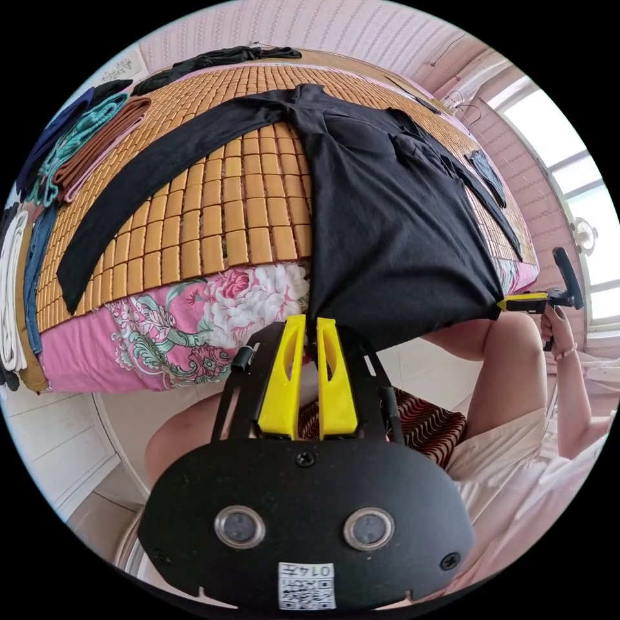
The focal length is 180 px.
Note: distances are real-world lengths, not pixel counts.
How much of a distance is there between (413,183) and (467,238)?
0.553 ft

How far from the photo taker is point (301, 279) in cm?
20.8

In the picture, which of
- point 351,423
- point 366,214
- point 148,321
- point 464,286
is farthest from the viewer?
point 464,286

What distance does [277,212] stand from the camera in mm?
203

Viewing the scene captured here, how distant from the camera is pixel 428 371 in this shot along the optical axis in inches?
40.16

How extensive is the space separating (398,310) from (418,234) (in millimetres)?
130

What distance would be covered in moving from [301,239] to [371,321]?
0.135 metres

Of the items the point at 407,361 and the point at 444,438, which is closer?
the point at 444,438

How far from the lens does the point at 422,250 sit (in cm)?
24.3

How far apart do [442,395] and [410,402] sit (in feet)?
2.976

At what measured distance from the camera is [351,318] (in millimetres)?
220

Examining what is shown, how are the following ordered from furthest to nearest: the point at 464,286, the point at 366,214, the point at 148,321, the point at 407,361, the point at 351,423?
the point at 407,361 → the point at 464,286 → the point at 366,214 → the point at 148,321 → the point at 351,423

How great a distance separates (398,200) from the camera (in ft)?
0.784

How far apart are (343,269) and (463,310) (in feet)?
0.903

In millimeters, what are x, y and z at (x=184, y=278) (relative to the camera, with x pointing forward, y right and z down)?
(174, -145, -43)

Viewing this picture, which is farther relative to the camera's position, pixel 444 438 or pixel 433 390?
pixel 433 390

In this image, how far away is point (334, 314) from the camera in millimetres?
213

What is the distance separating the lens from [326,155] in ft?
0.696

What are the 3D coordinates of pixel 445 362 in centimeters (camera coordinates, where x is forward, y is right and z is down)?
(107.1, 95.9, 33.0)

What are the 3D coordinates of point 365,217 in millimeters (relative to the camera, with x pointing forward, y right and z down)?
(223, 73, -135)

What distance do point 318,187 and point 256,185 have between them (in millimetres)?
83

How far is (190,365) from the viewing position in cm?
18.2

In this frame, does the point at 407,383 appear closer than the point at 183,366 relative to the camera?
No
